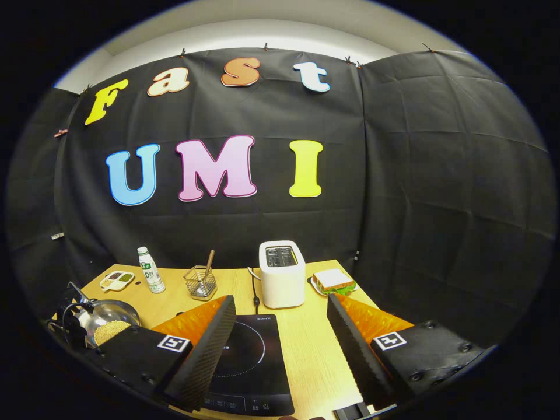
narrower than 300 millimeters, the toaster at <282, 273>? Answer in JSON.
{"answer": true}
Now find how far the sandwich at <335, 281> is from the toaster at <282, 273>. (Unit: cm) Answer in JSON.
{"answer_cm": 20.9}
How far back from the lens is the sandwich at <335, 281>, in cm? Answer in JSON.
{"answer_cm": 56.6}
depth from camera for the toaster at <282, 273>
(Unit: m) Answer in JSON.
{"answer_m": 0.479}
